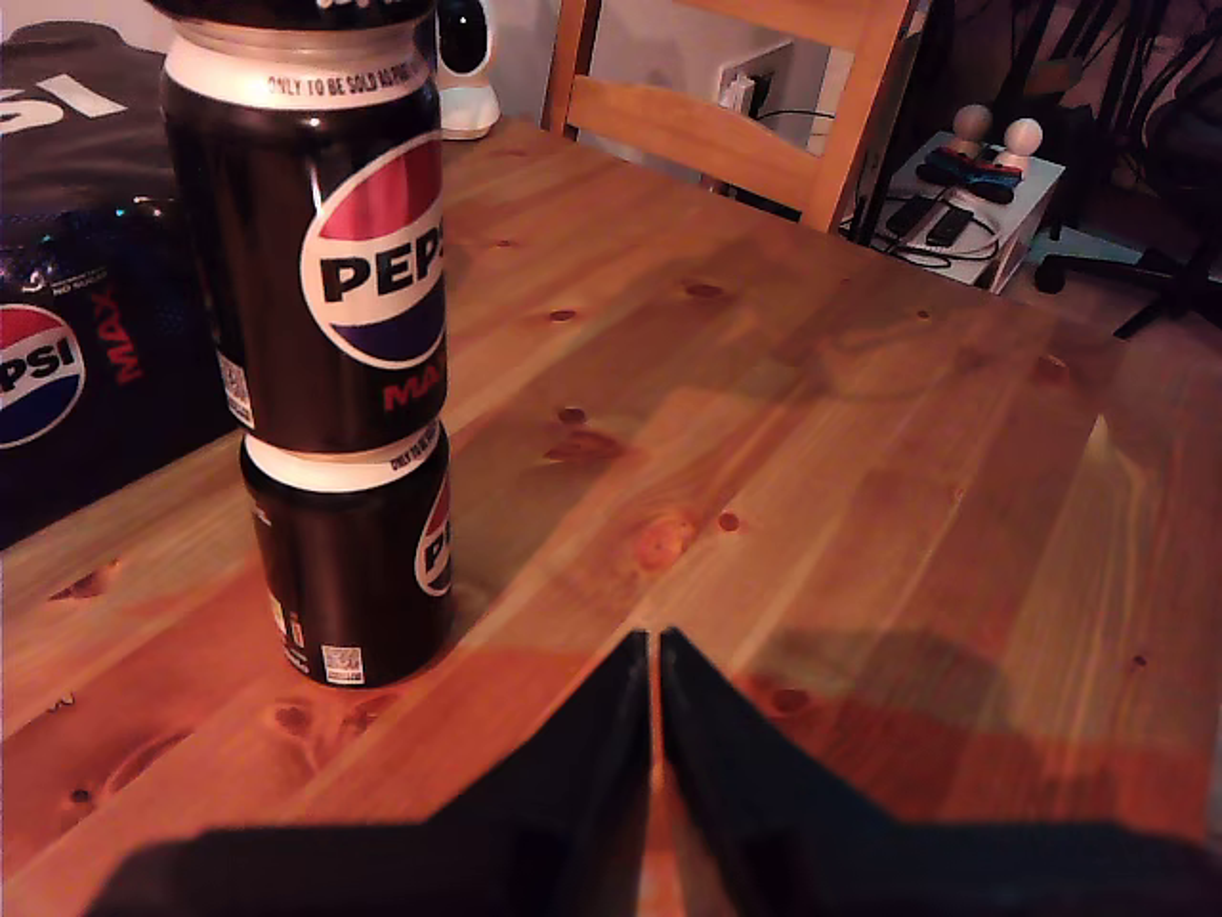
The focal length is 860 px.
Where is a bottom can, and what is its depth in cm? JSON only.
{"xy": [354, 533], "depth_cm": 27.0}
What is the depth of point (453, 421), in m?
0.457
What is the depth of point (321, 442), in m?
0.245
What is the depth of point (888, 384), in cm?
53.4
